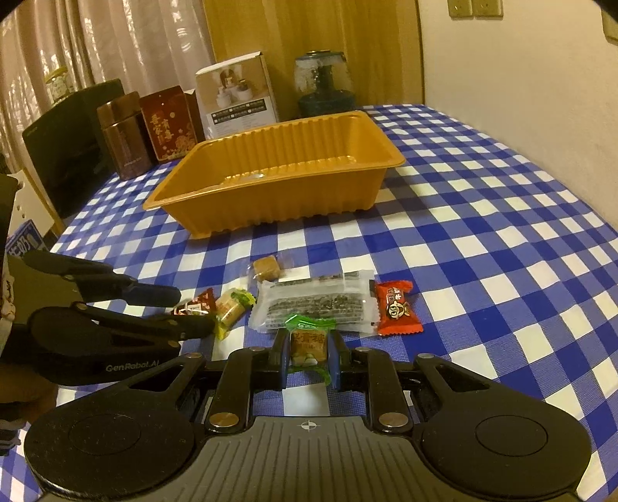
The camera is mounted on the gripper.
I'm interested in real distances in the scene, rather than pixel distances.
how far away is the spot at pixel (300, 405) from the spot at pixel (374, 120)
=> 58.7cm
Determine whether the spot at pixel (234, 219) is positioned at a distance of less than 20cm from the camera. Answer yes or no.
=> No
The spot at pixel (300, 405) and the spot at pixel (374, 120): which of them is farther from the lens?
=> The spot at pixel (374, 120)
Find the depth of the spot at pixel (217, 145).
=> 41.8cm
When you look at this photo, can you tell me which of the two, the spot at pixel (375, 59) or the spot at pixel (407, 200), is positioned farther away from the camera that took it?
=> The spot at pixel (375, 59)
